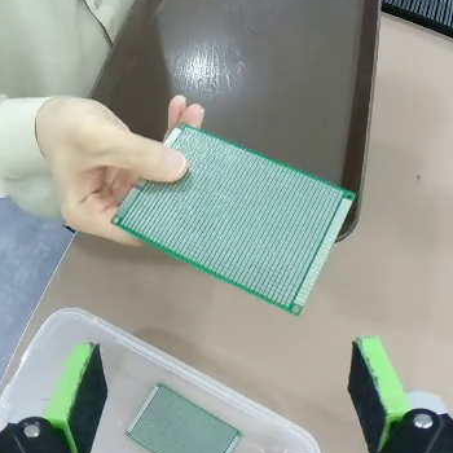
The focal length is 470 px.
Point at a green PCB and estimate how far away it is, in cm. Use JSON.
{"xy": [233, 215], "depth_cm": 29.4}
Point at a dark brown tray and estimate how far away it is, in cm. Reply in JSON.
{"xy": [253, 34], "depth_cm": 52.7}
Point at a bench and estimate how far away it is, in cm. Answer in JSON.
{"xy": [434, 176], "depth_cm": 62.1}
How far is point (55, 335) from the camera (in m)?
0.48
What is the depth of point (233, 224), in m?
0.29
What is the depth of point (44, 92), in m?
0.50
